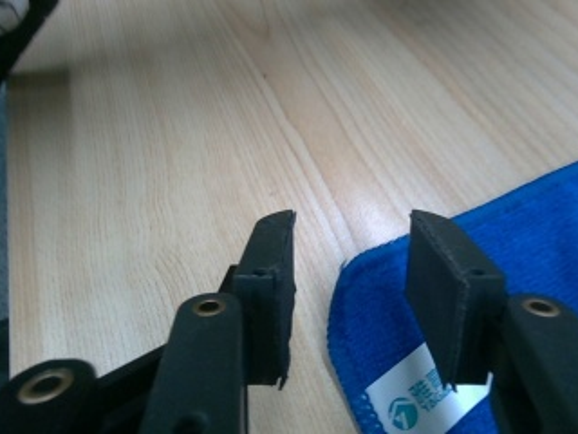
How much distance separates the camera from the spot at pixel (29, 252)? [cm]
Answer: approximately 15.3 cm
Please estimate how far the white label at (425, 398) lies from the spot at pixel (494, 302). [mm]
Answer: approximately 57 mm
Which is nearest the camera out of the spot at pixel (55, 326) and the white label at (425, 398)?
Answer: the white label at (425, 398)
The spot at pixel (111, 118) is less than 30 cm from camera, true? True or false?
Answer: true
